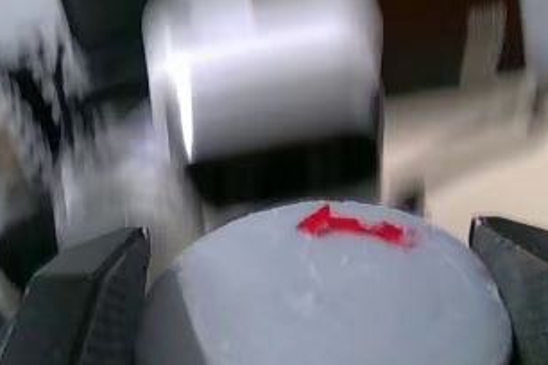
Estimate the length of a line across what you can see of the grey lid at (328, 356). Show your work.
True span ≈ 4.2 cm
Opposite edges: (138, 356), (507, 356)
Span in the image = 507 - 138 = 369 px
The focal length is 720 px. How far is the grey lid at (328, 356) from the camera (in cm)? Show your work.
Depth = focal length × true span / span in the image = 720 × 4.2 / 369 = 8.2 cm
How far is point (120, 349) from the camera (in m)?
0.08
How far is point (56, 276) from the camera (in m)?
0.08
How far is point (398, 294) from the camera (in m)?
0.09
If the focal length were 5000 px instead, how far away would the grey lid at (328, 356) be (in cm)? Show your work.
Depth = focal length × true span / span in the image = 5000 × 4.2 / 369 = 56.9 cm
